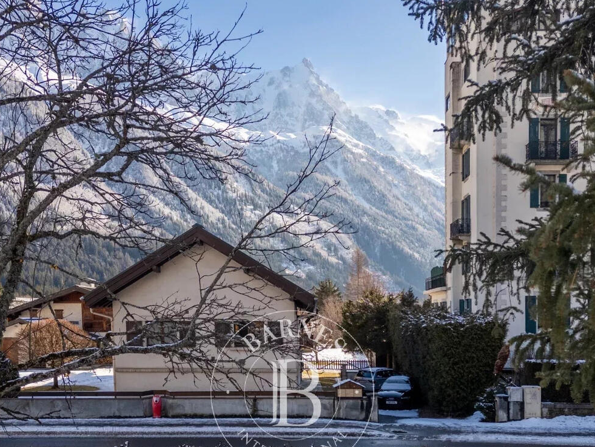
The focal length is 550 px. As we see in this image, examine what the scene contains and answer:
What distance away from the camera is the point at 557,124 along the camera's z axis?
23835 millimetres

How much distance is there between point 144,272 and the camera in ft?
61.4

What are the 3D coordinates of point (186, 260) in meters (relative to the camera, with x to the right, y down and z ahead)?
(-3.89, 1.29, 19.11)

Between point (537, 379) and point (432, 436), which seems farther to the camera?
point (537, 379)

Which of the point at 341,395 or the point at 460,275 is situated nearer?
the point at 341,395

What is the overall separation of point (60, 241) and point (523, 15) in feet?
22.4

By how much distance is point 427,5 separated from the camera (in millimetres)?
8079

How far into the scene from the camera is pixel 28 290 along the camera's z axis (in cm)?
638

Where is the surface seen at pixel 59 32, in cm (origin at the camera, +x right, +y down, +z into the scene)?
(-249, -200, 571)

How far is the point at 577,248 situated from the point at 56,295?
4.79 m

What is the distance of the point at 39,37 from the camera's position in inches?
219

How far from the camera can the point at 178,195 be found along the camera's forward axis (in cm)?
578

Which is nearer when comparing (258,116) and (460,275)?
(258,116)

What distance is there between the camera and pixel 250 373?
5027mm

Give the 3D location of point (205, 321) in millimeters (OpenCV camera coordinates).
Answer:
(-929, 993, 5522)

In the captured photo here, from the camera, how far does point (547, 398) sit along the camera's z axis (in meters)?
17.8

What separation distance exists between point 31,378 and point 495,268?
5788 mm

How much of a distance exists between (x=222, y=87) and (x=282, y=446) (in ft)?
33.4

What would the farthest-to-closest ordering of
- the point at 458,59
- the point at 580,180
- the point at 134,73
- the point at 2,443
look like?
1. the point at 458,59
2. the point at 580,180
3. the point at 2,443
4. the point at 134,73

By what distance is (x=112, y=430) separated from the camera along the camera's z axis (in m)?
15.8

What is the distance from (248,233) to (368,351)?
2723cm

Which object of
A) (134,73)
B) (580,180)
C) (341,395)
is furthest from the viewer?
(580,180)

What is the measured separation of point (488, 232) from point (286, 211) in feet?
70.8
